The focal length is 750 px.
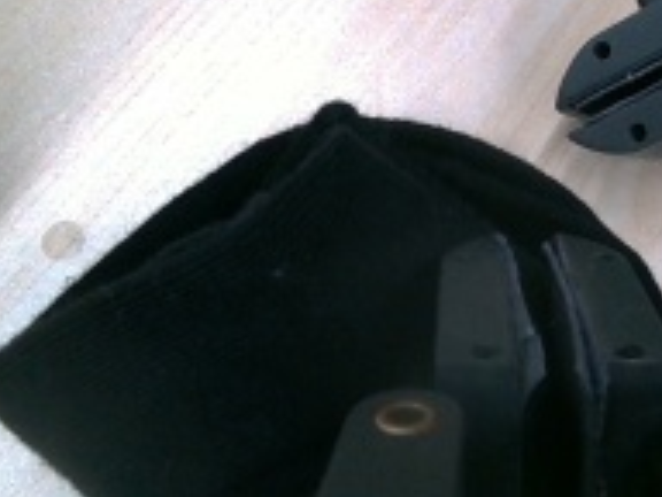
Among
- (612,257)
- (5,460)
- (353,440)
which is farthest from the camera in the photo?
(5,460)

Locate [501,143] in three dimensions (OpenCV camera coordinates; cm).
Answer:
(3.2, -1.9, 13.5)

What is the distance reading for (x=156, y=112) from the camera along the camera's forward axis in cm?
13.3

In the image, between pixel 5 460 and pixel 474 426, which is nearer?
pixel 474 426

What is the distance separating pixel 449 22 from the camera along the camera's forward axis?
13.9cm

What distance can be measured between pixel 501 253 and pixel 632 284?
0.75 inches

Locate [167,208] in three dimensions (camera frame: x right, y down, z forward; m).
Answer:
(-0.026, -0.006, 0.128)

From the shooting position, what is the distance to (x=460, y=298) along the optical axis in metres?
0.088

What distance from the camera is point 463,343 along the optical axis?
0.078 m

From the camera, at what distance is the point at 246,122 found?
5.25 inches

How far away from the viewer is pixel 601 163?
136 millimetres

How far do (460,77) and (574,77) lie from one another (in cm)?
2.3

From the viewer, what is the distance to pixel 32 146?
130mm

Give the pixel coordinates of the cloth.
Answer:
[243,319]

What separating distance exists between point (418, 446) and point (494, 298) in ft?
0.087

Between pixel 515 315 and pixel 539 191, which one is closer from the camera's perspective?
pixel 515 315

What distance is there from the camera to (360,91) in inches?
5.34
